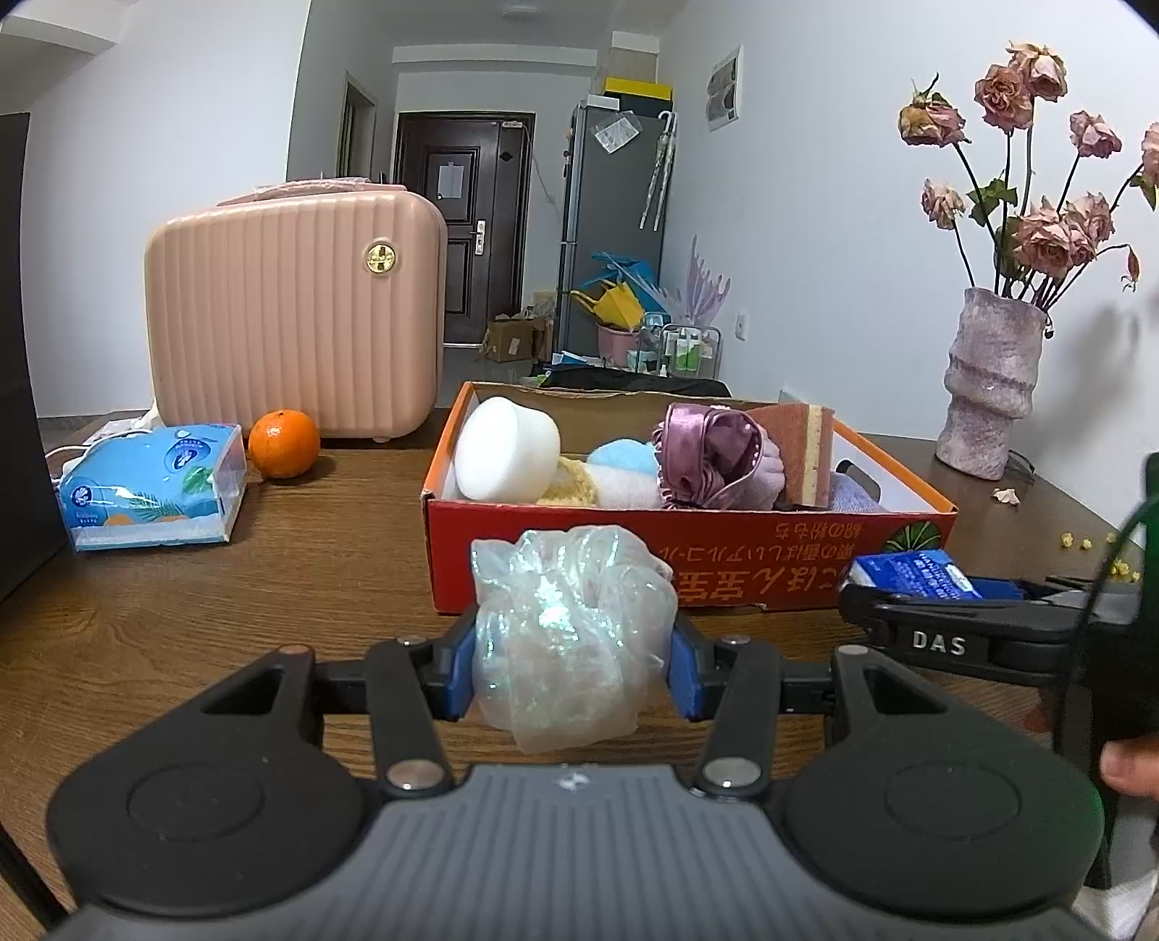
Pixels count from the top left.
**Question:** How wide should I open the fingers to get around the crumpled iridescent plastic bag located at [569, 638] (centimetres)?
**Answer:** About 4.4 cm.

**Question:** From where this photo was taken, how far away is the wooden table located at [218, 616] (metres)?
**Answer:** About 0.248 m.

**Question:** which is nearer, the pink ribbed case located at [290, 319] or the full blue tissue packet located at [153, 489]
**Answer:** The full blue tissue packet.

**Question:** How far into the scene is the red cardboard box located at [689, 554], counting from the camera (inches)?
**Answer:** About 10.7 in.

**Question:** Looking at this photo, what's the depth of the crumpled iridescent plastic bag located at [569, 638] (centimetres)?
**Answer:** About 11.5 cm.

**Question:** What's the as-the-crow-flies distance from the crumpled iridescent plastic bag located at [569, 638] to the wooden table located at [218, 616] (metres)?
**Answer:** About 0.242 m.

